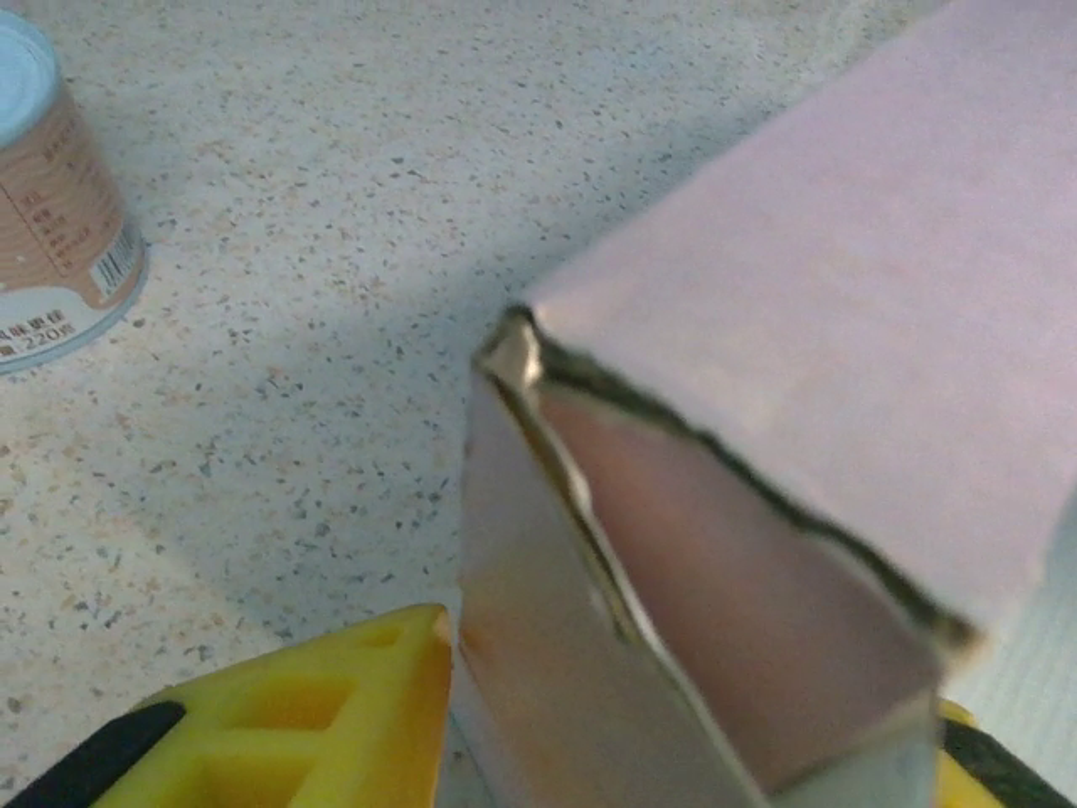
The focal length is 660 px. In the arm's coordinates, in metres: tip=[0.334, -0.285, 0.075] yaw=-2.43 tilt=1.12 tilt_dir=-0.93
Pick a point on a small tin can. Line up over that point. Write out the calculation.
Small tin can: at (73, 251)
Spot straight below the gripper: (507, 728)
Error right in the image ≈ -0.120 m
Error up in the image ≈ 0.104 m
Image right, in the arm's axes = (cos(yaw), sin(yaw)) = (cos(-2.43), sin(-2.43)) = (-0.757, -0.653)
Image up, in the arm's axes = (-sin(yaw), cos(yaw)) = (0.653, -0.757)
Move = error right × image right + error up × image up = -0.120 × (-0.757, -0.653) + 0.104 × (0.653, -0.757) = (0.159, 0.000) m
Goal = tip + move = (0.334, -0.285) + (0.159, 0.000) = (0.493, -0.285) m
Length of the move = √(0.159² + 0.000²) = 0.159 m
Lined up before the move (within 0.02 m)? 0.159 ≥ 0.02, so no
